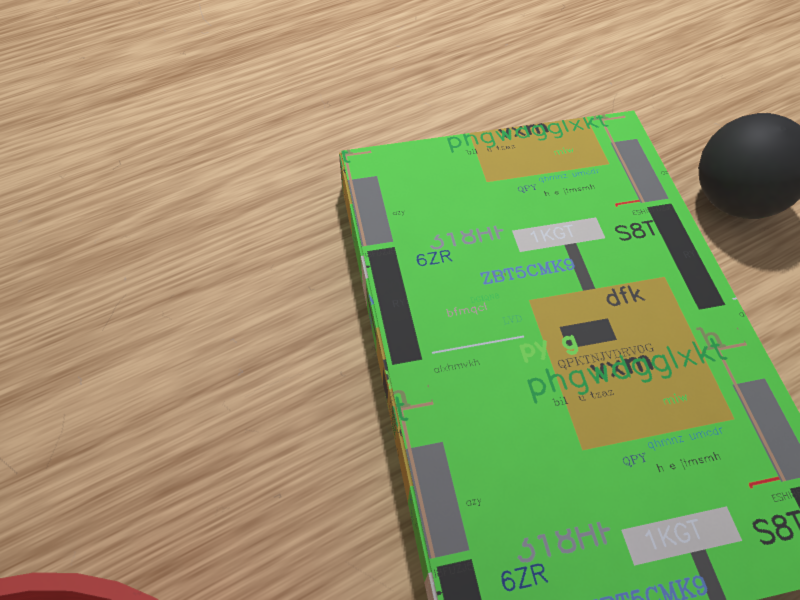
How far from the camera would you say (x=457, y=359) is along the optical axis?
0.710ft

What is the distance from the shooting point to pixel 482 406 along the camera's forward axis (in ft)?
0.68

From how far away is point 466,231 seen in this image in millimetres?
244

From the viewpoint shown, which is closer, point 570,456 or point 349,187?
point 570,456

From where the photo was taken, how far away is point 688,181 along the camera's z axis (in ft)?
0.94

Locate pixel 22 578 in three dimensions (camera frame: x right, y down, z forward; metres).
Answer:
(-0.068, 0.051, 0.116)

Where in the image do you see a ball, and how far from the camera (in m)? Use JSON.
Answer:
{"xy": [752, 166], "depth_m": 0.247}

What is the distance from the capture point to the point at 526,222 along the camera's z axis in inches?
9.71

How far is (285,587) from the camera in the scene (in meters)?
0.20

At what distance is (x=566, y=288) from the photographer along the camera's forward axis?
23.2 centimetres

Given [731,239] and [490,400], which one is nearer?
[490,400]

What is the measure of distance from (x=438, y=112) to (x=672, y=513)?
0.20 m

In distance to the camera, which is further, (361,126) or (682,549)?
(361,126)

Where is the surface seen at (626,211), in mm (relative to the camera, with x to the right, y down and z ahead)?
(89, -35, 250)

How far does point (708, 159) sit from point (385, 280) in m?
0.14

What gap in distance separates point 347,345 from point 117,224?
11.3 centimetres

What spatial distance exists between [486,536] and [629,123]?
185 mm

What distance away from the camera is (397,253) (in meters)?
0.24
